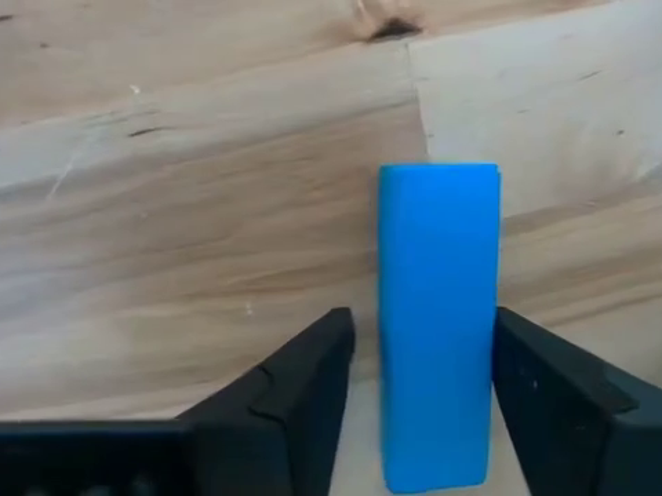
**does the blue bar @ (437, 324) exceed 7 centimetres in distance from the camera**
yes

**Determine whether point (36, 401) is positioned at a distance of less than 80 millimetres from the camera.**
no

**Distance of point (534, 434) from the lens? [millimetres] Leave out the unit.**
76

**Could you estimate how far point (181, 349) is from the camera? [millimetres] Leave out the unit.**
106

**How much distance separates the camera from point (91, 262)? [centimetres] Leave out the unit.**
10.2

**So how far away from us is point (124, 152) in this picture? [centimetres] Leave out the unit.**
9.7

